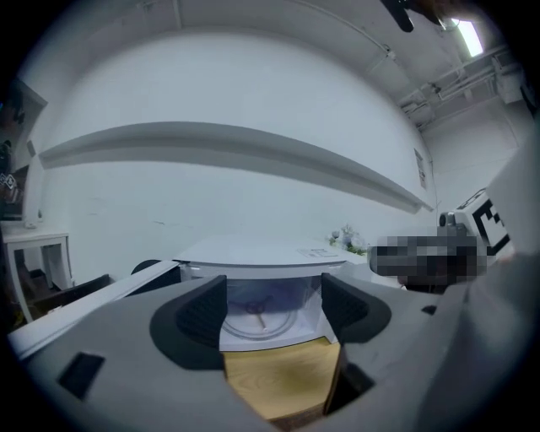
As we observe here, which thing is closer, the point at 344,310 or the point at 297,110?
the point at 344,310

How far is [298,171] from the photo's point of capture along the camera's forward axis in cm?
77.2

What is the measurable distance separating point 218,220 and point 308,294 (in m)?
0.535

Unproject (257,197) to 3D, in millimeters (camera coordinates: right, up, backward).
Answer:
(-78, 94, -699)

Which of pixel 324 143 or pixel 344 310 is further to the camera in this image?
pixel 324 143

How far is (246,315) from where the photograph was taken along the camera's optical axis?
31.0cm

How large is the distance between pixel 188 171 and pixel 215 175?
157 mm

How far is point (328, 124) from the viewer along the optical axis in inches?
26.11

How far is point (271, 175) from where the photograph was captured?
28.60 inches

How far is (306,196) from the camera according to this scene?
77.7cm

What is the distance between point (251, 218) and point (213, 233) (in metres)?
0.215

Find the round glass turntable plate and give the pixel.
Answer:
(261,319)

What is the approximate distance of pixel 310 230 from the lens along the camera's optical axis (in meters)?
0.770

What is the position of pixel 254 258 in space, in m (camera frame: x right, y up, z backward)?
(-0.034, -0.086, -0.240)

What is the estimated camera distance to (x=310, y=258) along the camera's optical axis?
0.866ft

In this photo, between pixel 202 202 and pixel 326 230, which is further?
pixel 326 230

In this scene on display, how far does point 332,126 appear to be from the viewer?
2.202 feet

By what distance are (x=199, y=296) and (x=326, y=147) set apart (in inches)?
31.88
